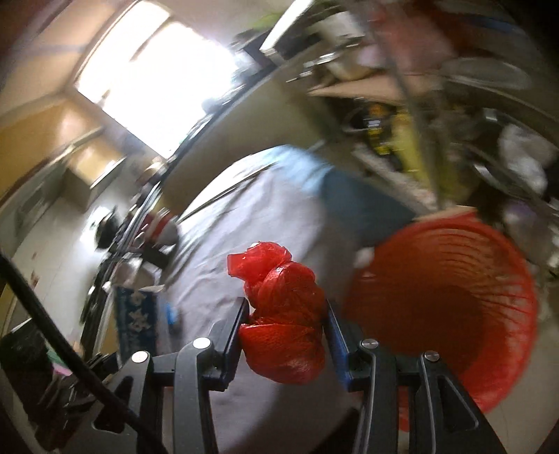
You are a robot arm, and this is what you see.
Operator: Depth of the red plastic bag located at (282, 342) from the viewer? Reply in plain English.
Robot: The depth of the red plastic bag located at (282, 342) is 0.092 metres.
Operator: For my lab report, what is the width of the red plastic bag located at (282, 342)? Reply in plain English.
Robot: The red plastic bag located at (282, 342) is roughly 0.039 metres across.
